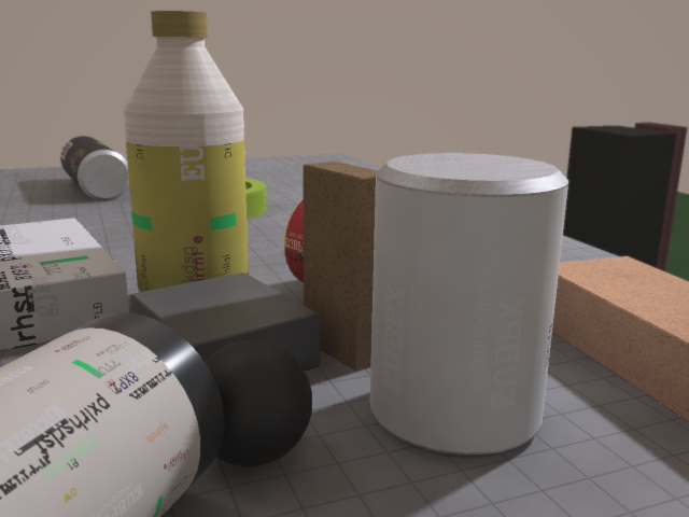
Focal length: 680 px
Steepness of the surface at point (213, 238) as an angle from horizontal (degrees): 90
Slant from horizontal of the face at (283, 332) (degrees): 90
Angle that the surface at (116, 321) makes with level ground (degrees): 3
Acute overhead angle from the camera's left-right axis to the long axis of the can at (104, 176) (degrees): 61
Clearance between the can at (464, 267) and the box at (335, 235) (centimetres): 2.1
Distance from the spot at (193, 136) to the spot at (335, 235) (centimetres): 9.9
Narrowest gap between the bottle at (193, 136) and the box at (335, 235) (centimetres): 5.7
